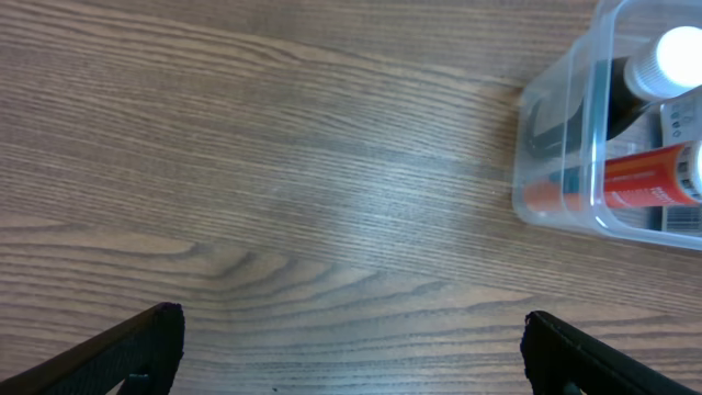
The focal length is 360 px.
Relative to where the gripper currently aims, the white cap at (x=664, y=67) lies 14.4 cm to the right and 5.5 cm up.
With respect to the gripper tips, the lateral displacement of the container at (x=566, y=93) is 12.7 cm to the right.
The fingertips would come level with the white cap at (x=664, y=67) after a forward move of 10.2 cm.
In the gripper frame, the container at (x=566, y=93)'s up/down displacement from the approach line is 3.6 cm up.
The axial distance from the jaws to the container at (x=566, y=93) is 14.5 cm.
